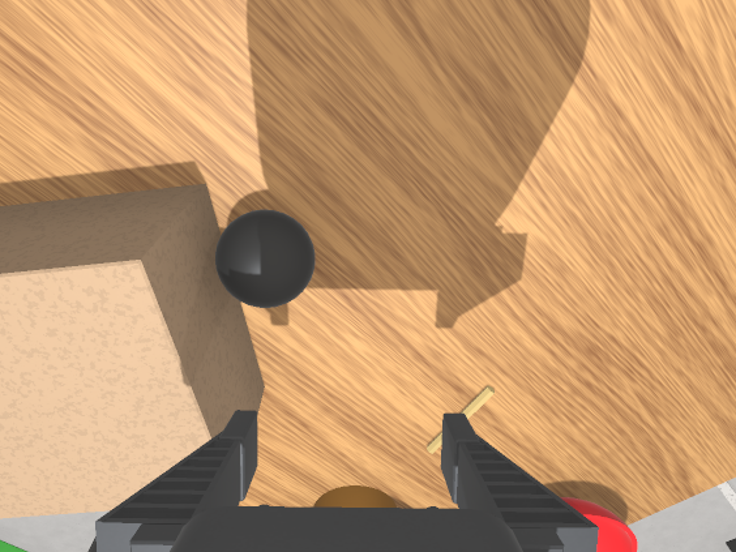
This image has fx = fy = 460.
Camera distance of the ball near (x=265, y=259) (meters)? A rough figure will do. 0.17 m
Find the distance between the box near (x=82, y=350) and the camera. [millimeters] 148 mm
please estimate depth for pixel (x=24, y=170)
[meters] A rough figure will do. 0.19 m
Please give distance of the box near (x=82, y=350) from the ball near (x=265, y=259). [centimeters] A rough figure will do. 7 cm
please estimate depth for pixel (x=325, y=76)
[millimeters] 172 mm
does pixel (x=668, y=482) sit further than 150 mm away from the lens yes
